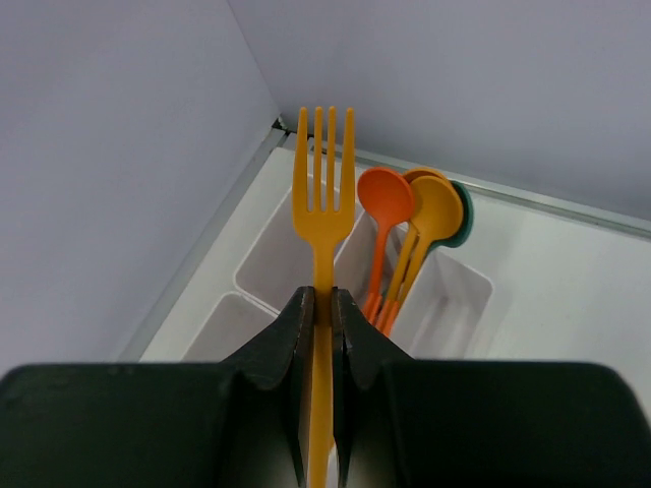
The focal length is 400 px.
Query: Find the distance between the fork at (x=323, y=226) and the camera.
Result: approximately 144mm
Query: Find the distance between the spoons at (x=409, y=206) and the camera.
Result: approximately 259mm
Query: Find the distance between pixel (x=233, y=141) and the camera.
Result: approximately 474mm
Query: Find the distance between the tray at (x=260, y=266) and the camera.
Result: approximately 278mm
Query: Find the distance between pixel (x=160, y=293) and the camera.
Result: approximately 444mm
